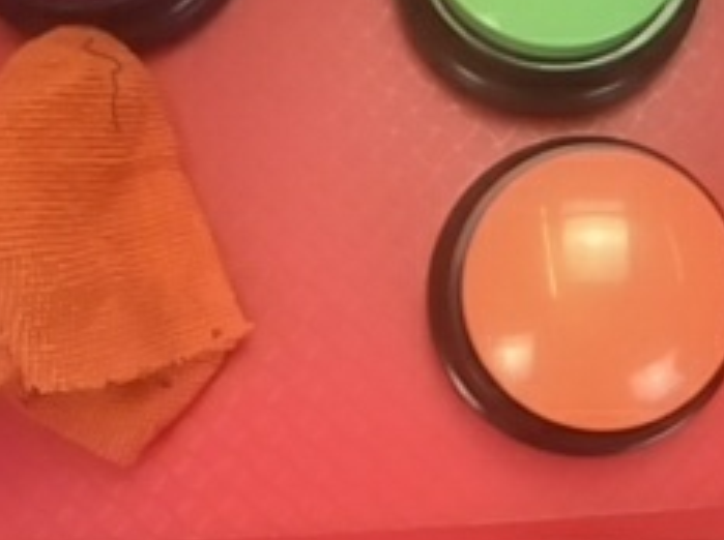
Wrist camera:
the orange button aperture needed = 80 millimetres
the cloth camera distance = 231 millimetres
